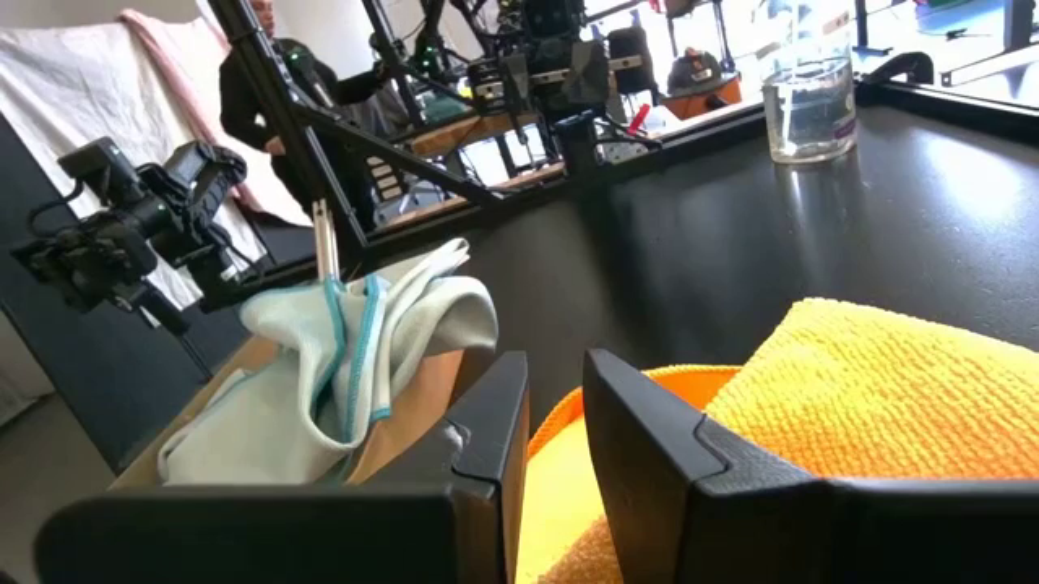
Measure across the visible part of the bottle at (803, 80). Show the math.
Real size ≈ 8.4 cm
Endpoints: (763, 83), (852, 77)
Size in the image = √((852 − 763)² + (83 − 77)²) = 89 px
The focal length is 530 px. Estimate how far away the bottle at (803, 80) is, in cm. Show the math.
Distance from the camera = focal length × real size / size in the image = 530 × 8.4 / 89 = 50.0 cm
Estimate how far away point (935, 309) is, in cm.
31.3
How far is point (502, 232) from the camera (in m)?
0.701
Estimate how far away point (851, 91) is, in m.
0.534
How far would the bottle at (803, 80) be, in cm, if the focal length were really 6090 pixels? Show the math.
Distance from the camera = focal length × real size / size in the image = 6090 × 8.4 / 89 = 574.8 cm
